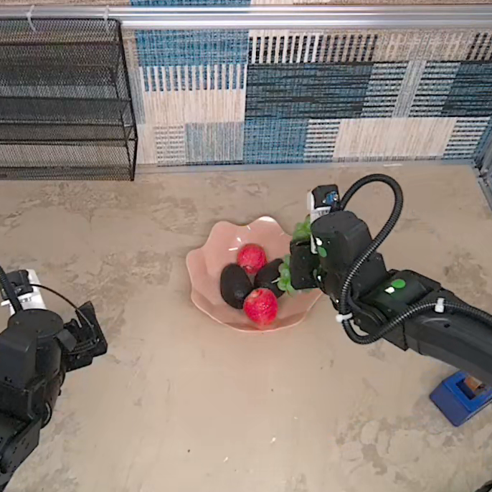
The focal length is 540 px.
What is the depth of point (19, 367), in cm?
54.2
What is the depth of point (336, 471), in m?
0.831
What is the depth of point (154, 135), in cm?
120.4
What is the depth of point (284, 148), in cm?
124.4
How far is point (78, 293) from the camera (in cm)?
102.5
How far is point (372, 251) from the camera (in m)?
0.629
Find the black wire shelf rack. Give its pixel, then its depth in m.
(19, 105), 1.141 m
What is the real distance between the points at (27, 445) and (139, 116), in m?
0.767
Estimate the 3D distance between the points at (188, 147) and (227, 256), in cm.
31.2
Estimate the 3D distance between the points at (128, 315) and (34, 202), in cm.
36.3
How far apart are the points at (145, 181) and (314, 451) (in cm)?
66.2
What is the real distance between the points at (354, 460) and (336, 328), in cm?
33.1
